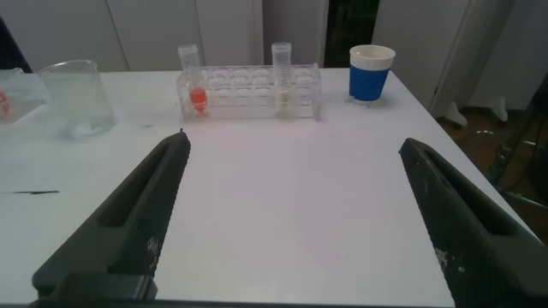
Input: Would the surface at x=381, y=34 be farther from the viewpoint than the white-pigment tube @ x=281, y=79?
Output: yes
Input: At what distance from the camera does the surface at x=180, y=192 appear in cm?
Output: 35.5cm
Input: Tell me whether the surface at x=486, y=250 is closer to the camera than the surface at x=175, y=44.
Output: yes
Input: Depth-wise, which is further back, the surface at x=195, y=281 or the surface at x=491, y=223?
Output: the surface at x=195, y=281
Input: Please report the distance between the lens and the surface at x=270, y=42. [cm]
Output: 130.7cm
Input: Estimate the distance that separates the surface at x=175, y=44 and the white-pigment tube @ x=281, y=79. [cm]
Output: 110.0cm
